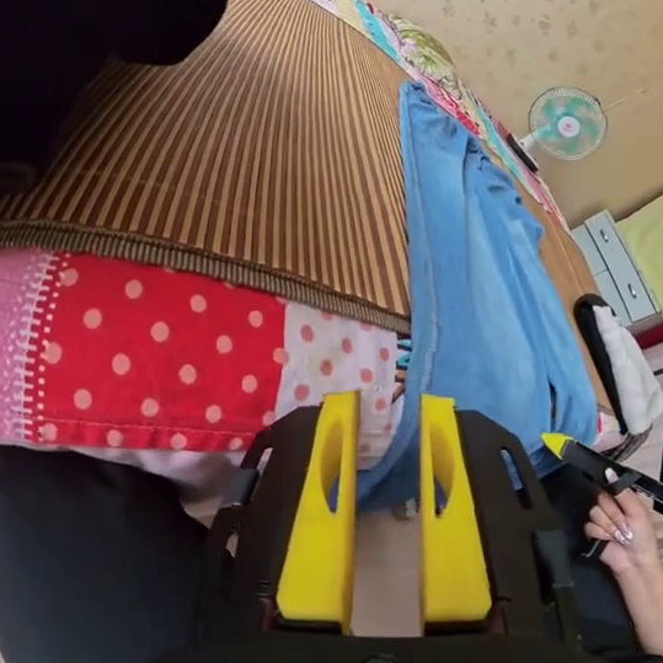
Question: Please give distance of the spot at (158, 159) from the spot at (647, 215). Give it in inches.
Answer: Approx. 134 inches

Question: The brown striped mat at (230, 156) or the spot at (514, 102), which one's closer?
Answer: The brown striped mat at (230, 156)

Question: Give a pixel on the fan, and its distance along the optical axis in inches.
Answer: (565, 124), 60 inches

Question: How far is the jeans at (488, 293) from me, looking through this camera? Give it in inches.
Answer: Approx. 17 inches

